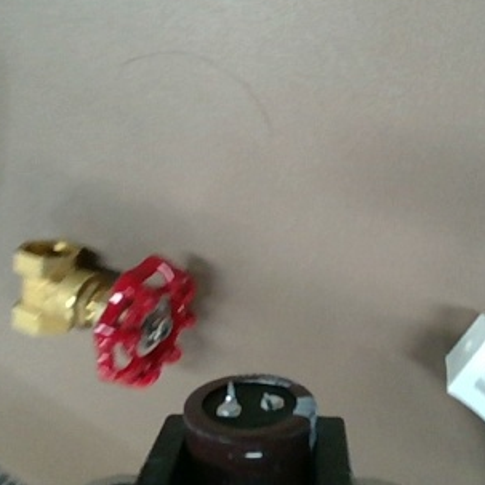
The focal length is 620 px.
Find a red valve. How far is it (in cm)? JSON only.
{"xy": [143, 320], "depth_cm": 22.9}
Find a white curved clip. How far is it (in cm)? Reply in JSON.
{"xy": [472, 356], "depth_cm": 22.2}
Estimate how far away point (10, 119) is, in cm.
25.8
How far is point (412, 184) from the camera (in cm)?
23.6
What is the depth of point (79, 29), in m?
0.243
